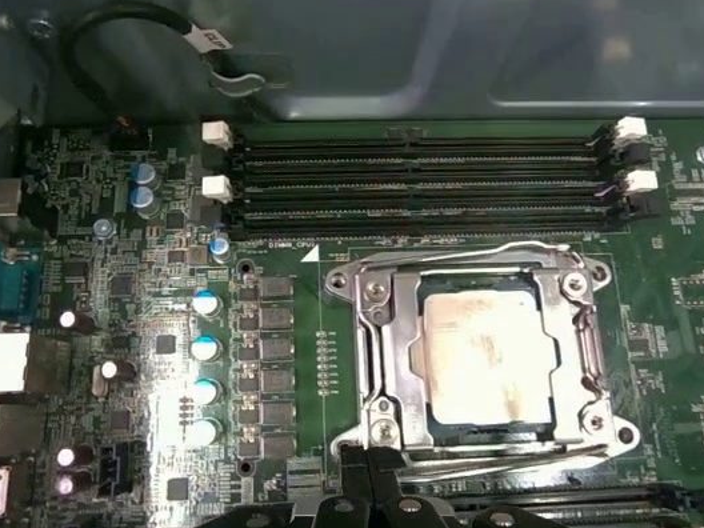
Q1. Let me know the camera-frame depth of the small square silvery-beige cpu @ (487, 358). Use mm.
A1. 175 mm

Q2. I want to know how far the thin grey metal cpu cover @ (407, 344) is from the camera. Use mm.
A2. 175 mm

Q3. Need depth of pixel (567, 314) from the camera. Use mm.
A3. 182 mm

